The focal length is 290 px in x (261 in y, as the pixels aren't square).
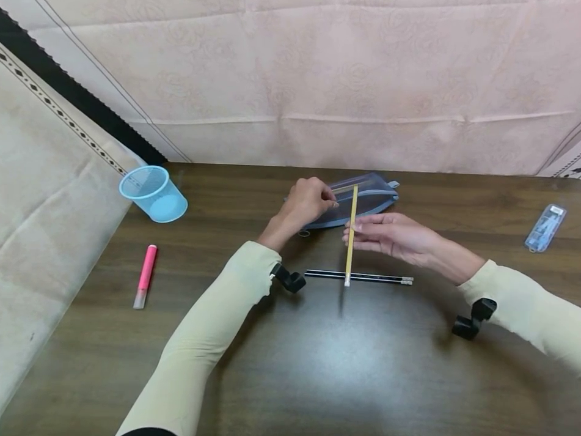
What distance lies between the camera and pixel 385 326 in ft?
1.47

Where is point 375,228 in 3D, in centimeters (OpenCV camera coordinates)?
(12.3, 1.7, 41.1)

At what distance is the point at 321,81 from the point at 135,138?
1.427 feet

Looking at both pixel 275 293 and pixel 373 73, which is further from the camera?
pixel 275 293

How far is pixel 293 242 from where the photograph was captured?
56.3cm

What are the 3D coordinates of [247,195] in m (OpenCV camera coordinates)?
(-0.094, -0.056, 0.659)

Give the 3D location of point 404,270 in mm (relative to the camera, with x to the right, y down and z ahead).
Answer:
(202, 103, 497)

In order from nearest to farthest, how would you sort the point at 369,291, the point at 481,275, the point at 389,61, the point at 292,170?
the point at 481,275 < the point at 389,61 < the point at 369,291 < the point at 292,170

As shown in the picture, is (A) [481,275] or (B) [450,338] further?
(B) [450,338]

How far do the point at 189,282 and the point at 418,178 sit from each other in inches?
21.25

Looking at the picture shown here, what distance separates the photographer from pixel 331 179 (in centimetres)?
70.2

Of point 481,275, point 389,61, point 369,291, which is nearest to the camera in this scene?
point 481,275

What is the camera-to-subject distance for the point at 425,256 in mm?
384

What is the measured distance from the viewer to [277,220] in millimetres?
445

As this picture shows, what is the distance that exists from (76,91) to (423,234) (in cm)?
62.2

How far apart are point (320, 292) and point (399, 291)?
136 millimetres

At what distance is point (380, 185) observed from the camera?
1.954ft

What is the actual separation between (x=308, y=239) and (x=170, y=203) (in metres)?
0.32

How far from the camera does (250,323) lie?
1.597ft

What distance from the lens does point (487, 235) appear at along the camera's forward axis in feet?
1.71

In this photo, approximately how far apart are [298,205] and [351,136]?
0.732 ft

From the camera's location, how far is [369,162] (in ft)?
2.09

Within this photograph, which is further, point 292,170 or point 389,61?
point 292,170
